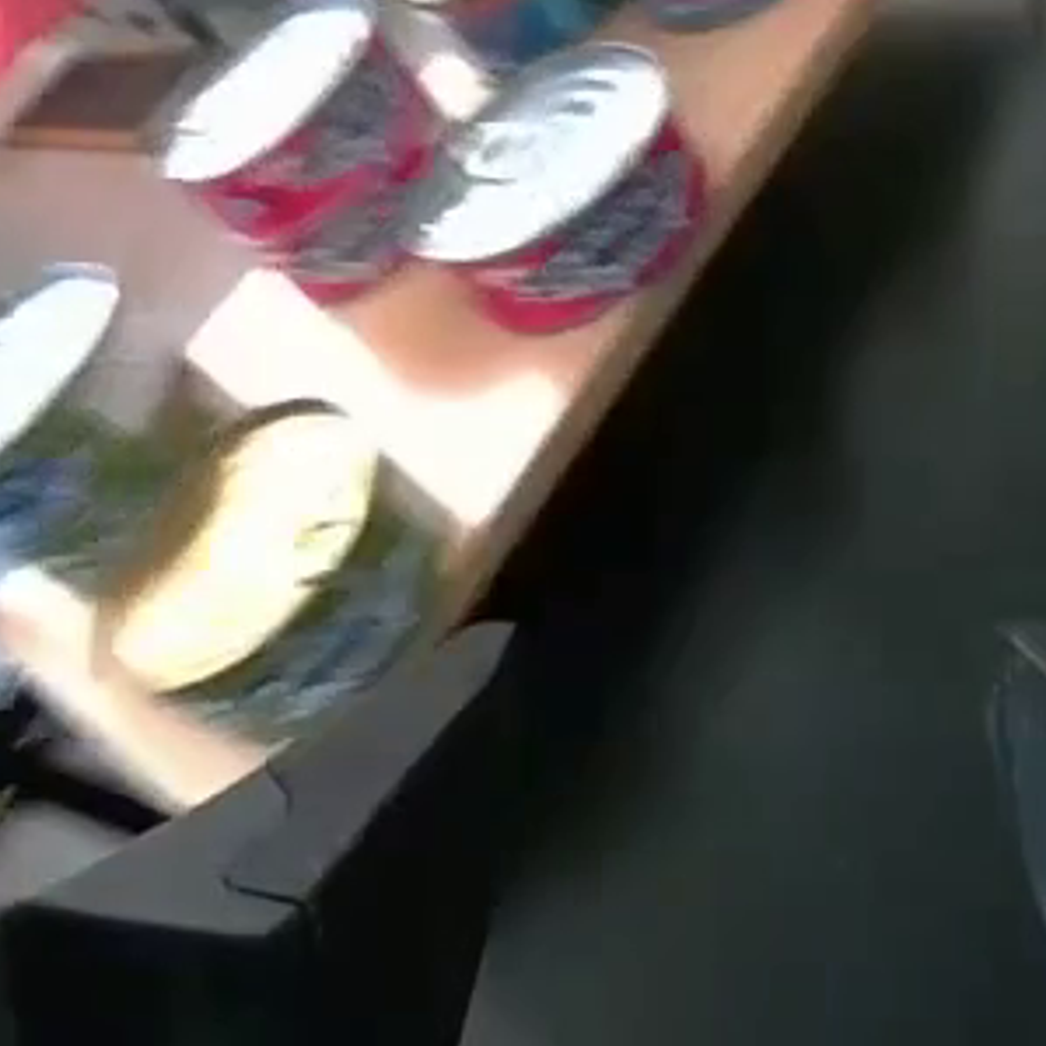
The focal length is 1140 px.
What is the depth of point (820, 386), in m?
0.32
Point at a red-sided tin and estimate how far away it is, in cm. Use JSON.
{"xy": [561, 194], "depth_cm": 30.2}
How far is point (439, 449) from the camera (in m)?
0.32
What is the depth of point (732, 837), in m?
0.25
